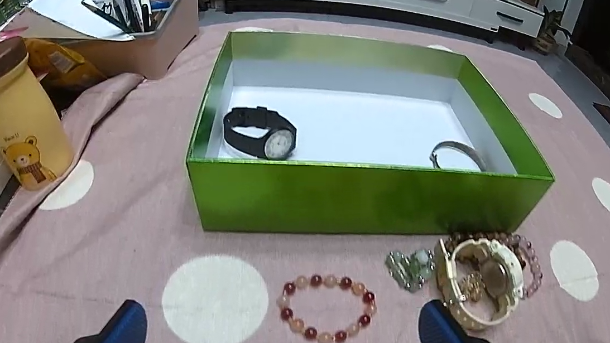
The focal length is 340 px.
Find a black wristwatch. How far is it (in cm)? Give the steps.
Pixel: (276, 144)
Edges: (224, 133), (296, 133)
Size in the image = 296 − 224 = 72 px
Physical size ≈ 6.4 cm
Distance = focal length × physical size / size in the image = 340 × 6.4 / 72 = 30.2 cm
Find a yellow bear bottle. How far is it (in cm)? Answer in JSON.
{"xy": [22, 117], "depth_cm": 22.7}
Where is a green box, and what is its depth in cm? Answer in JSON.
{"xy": [344, 76], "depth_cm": 36.7}
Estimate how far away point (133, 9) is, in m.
0.36
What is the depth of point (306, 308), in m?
0.22
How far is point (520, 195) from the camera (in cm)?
21.9
